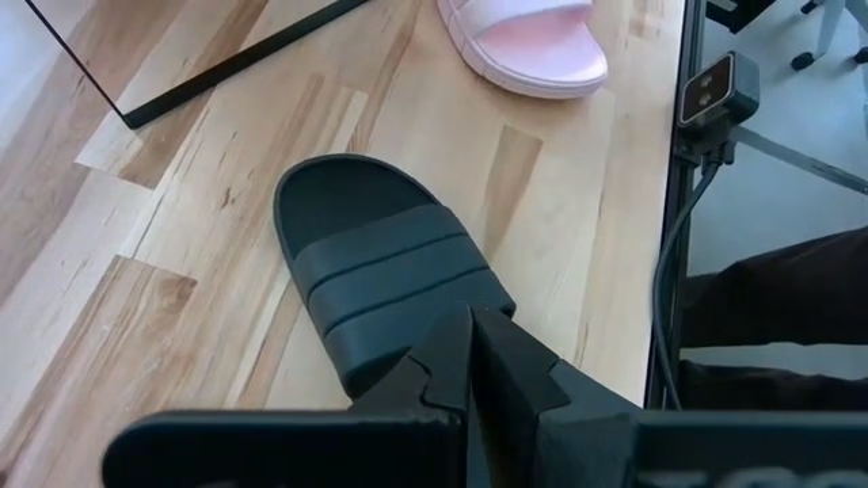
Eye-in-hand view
| closest to claw, the pink slide near <522, 39> or the black slide near <381, 251> | the black slide |
